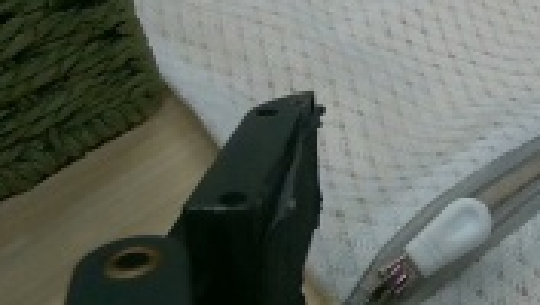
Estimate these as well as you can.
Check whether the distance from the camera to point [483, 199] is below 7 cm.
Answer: nope
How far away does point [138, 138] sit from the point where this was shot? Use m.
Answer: 0.193 m
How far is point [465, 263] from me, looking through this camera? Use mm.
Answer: 153 mm
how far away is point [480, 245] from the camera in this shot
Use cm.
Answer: 15.3 cm
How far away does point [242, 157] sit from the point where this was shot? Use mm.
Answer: 86 mm
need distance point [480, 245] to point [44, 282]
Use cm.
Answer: 10.1 cm
